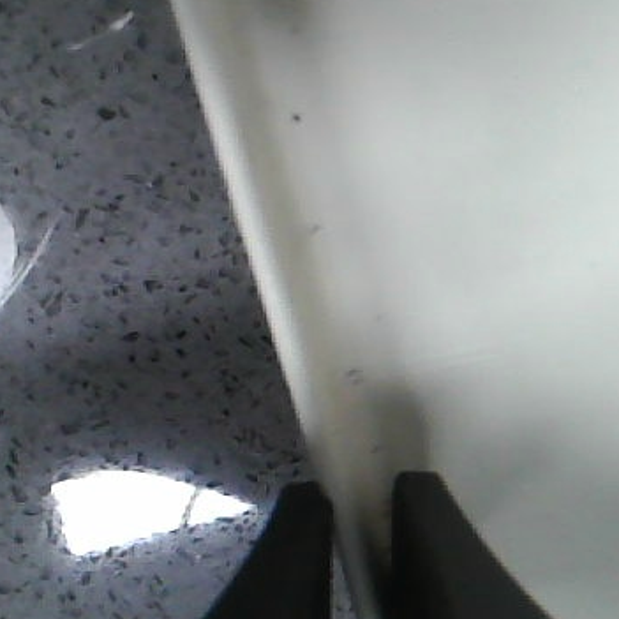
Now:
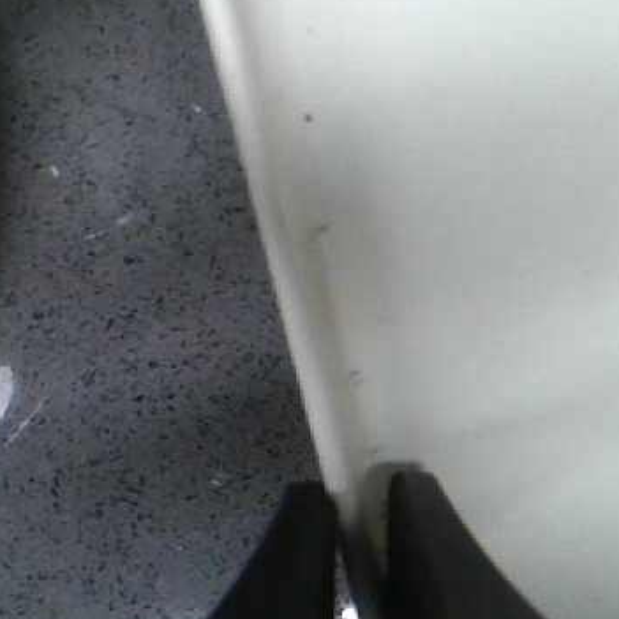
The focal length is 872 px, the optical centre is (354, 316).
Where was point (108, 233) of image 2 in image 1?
[71, 66]
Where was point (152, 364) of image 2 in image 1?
[150, 284]
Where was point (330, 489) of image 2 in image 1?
on the gripper
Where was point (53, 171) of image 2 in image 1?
out of view
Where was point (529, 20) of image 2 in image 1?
out of view
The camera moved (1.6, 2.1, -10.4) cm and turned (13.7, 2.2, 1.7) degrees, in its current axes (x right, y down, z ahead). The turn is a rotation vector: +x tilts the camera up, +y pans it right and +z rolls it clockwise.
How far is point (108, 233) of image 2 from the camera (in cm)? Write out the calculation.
Match in image 1: (71, 66)
Lens distortion: small
Corrected for the turn = (71, 66) rotated by (-13.7, -2.2, -1.7) degrees = (41, 288)
Disparity in x = 41 - 108 = -67 px
Pixels from centre = 41 - 354 = -313 px
Depth = (focal length * move right - pixels from centre * move ahead) / disparity = (872 * 1.6 - (-313) * (-10.4)) / (-67) = (1395.2 - 3255.2) / (-67) = -1860 / (-67) = 27.8 cm
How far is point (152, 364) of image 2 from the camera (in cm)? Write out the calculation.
Match in image 1: (150, 284)
Lens distortion: small
Corrected for the turn = (150, 284) rotated by (-13.7, -2.2, -1.7) degrees = (112, 503)
Disparity in y = 503 - 364 = 139 px
Pixels from centre = 503 - 316 = 187 px
Depth = (focal length * move down - pixels from centre * move ahead) / disparity = (872 * 2.1 - 187 * (-10.4)) / 139 = (1831.2 - (-1944.8)) / 139 = 3776 / 139 = 27.2 cm
